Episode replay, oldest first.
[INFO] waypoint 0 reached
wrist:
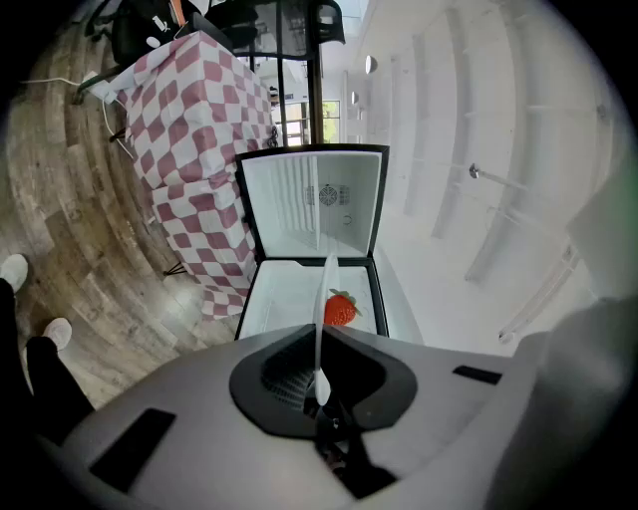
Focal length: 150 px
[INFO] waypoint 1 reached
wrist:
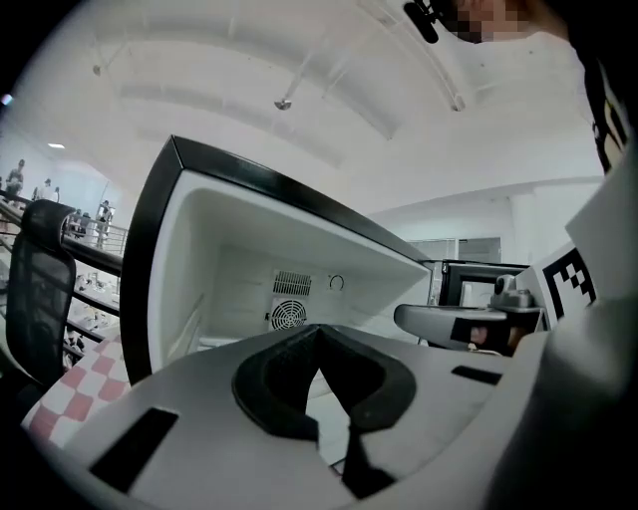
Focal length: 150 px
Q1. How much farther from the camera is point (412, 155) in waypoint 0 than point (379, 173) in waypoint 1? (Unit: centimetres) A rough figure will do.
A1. 38cm.

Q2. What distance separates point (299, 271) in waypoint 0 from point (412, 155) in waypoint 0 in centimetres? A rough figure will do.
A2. Roughly 335cm.

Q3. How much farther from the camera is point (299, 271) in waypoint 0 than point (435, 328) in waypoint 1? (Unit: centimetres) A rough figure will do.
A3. 43cm.

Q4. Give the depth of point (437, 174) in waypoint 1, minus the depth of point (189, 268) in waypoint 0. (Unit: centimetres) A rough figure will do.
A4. 84cm.

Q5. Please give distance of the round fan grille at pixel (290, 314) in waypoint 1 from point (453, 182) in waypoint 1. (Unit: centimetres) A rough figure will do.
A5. Roughly 201cm.

